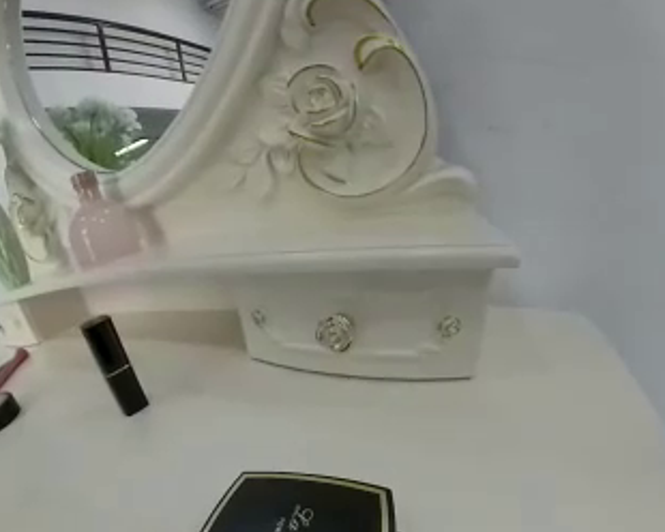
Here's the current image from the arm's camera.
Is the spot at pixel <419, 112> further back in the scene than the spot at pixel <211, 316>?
no
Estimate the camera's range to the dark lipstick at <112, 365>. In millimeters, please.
178 millimetres
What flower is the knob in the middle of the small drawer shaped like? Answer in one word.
Rose
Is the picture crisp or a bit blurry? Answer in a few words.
A bit blurry
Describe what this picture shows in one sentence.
A cream-white dressing table with carved roses, a mirror and a small drawer has a pink vase, a black lipstick-like tube and a black case with gold trim on it.
